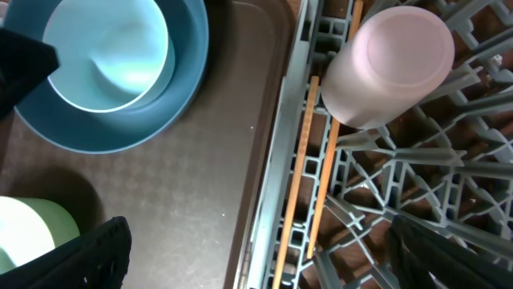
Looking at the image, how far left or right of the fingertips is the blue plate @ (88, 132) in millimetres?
left: 165
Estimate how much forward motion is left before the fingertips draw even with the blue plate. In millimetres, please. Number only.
163
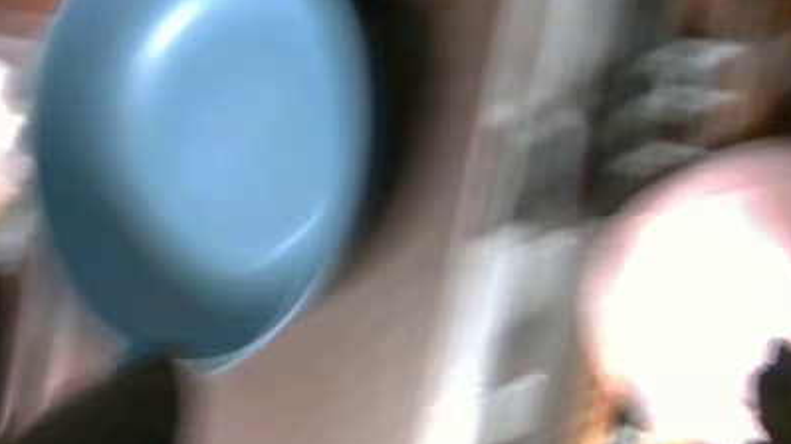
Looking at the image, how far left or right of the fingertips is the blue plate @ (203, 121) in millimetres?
left: 132
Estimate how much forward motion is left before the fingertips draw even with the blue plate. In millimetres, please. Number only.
232
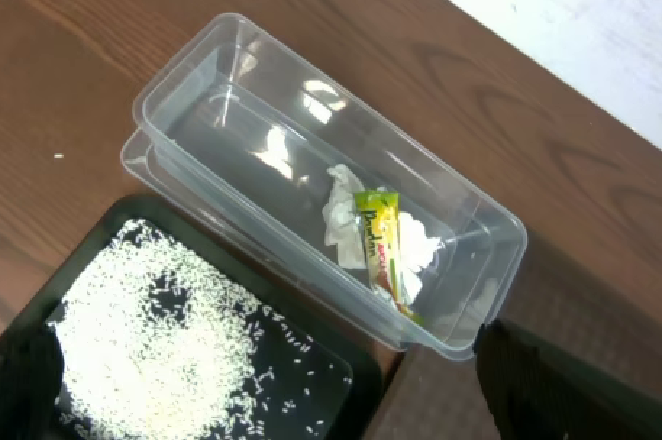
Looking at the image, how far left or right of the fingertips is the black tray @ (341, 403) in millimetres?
right: 66
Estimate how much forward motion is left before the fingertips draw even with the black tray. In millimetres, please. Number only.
211
